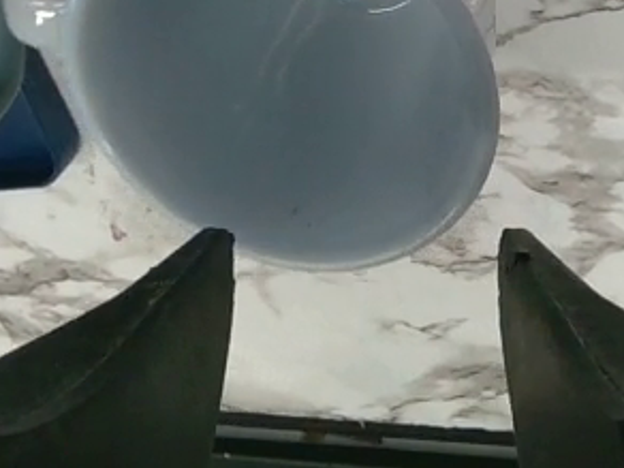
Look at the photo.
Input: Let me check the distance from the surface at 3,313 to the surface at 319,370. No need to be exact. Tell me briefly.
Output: Around 6 inches, point to point.
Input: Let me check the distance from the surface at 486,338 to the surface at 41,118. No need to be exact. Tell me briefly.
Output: Around 7 inches, point to point.
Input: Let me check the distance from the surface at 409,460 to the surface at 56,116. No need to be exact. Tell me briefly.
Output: Around 9 inches, point to point.
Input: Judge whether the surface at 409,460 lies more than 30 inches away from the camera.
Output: no
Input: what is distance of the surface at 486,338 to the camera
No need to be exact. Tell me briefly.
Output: Around 13 inches.
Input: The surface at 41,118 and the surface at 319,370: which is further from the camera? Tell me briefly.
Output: It would be the surface at 319,370.
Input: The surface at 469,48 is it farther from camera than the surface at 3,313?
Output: no
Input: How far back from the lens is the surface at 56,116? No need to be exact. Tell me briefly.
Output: 12 inches from the camera.
